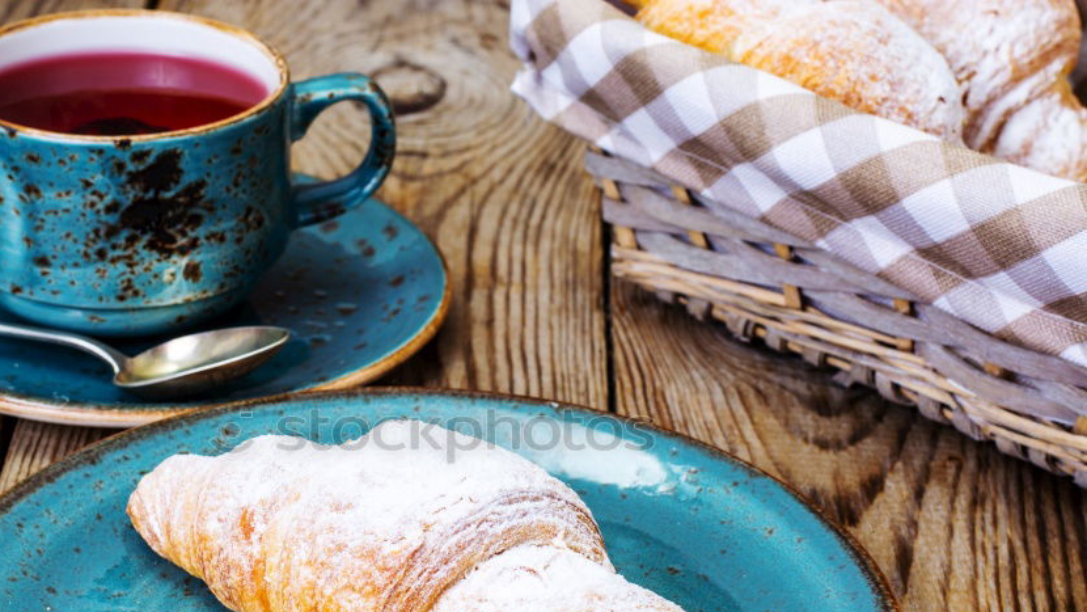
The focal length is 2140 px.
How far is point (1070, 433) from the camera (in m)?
0.489
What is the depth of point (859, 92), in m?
0.521
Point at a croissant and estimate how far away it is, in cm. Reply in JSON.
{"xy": [462, 599], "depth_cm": 41.9}
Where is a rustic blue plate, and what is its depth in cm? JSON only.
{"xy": [309, 296], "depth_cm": 56.5}
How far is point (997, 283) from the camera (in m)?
0.478
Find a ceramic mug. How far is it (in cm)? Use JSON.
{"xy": [139, 186], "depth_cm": 50.8}
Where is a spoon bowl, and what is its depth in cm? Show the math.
Location: (199, 361)
Edges: (115, 384), (290, 337)
Apparent size = sqrt((290 - 115)**2 + (384 - 337)**2) = 181 px
Physical size ~ 4.4 cm
Distance = focal length * physical size / apparent size = 2140 * 4.4 / 181 = 52.0 cm
